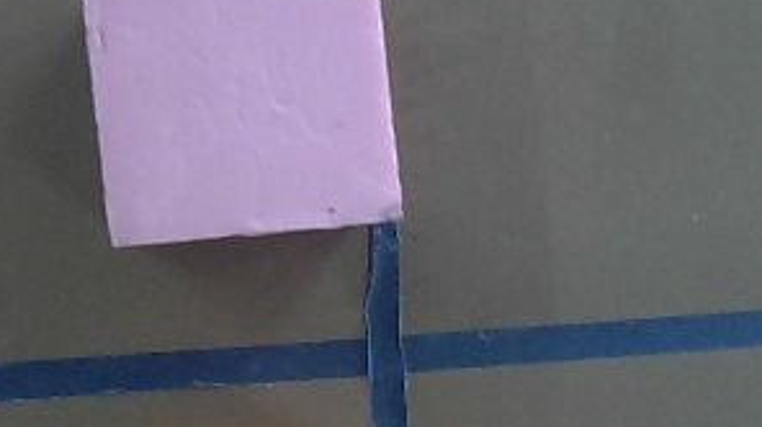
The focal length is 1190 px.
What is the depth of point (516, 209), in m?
0.316
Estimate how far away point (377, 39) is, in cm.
25.2
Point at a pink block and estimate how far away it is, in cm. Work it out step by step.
Pixel: (235, 57)
Edges: (96, 105), (388, 74)
Size in pixels = √((388 − 96)² + (105 − 74)²) = 294 px
True size ≈ 6.1 cm
Depth = focal length × true size ÷ size in pixels = 1190 × 6.1 ÷ 294 = 24.7 cm
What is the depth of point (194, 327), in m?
0.305
